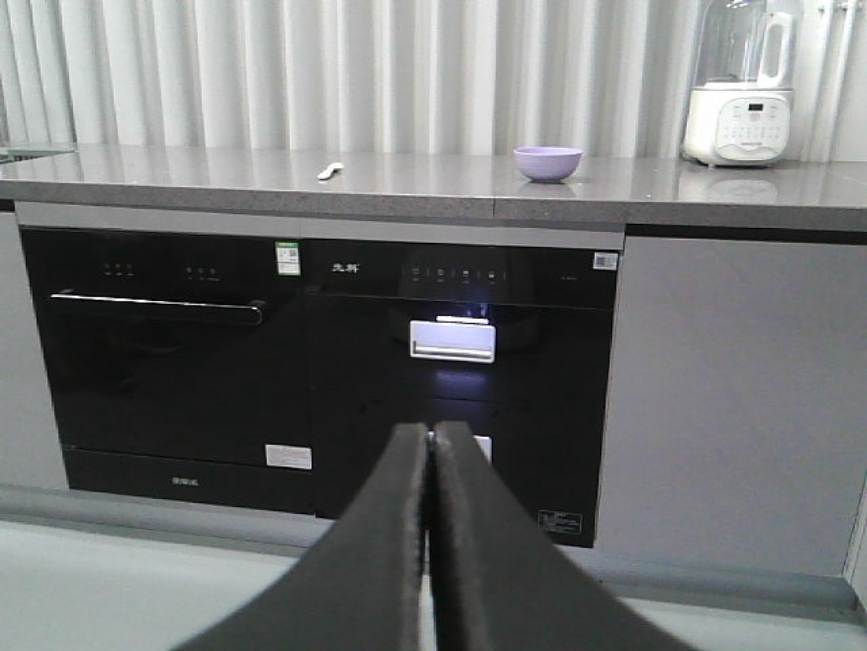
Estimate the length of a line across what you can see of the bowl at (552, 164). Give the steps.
Real span: about 11.2 cm
Edges: (518, 164), (577, 164)
Span in the image = 577 - 518 = 59 px
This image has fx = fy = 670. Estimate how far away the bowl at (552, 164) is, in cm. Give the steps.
Distance from the camera = focal length * real span / span in the image = 670 * 11.2 / 59 = 127.2 cm
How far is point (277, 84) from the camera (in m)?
1.851
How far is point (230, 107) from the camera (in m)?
1.887
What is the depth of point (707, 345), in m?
1.181
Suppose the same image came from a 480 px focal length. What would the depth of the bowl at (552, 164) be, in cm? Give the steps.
Distance from the camera = focal length * real span / span in the image = 480 * 11.2 / 59 = 91.1 cm
